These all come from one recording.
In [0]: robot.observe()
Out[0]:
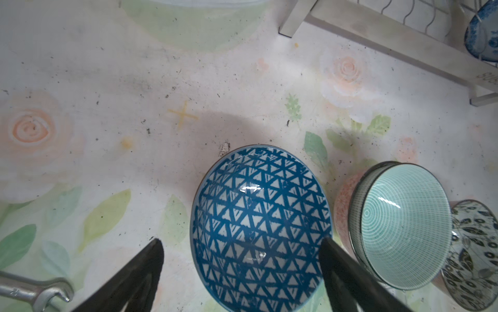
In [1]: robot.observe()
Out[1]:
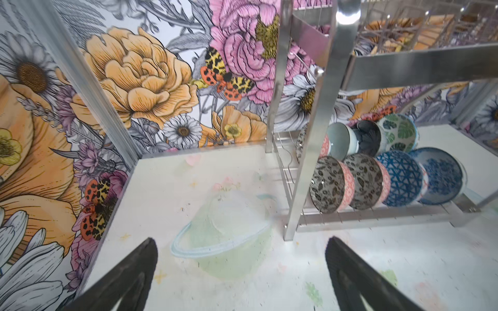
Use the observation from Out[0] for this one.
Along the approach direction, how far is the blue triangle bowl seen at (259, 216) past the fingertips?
7.4 centimetres
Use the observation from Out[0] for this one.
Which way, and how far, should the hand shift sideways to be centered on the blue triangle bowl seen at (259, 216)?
right: 1.9 centimetres
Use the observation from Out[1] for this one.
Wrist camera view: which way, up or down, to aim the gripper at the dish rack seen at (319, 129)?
up
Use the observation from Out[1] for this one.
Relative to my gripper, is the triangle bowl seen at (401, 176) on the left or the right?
right
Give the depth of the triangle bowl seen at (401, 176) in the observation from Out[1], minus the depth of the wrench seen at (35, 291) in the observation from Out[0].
21.8 centimetres
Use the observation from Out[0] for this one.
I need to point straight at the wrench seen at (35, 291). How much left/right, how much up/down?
left: 18.1 centimetres, down: 8.5 centimetres
